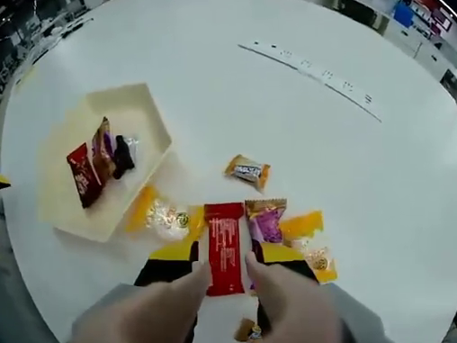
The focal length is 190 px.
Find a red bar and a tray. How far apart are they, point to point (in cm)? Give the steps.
Red bar: at (225, 258), depth: about 14.8 cm
Tray: at (61, 186), depth: about 18.2 cm
Offset across the image: about 21.9 cm
Depth offset = 18.2 - 14.8 = 3.4 cm
Total distance = sqrt(offset across the image^2 + depth offset^2) = sqrt(21.9^2 + 3.4^2) = 22.2 cm
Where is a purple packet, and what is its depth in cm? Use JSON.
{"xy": [265, 221], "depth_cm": 15.9}
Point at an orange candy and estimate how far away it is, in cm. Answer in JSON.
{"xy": [247, 169], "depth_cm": 18.9}
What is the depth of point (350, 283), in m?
0.14
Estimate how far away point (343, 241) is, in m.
0.16
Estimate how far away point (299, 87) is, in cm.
25.9
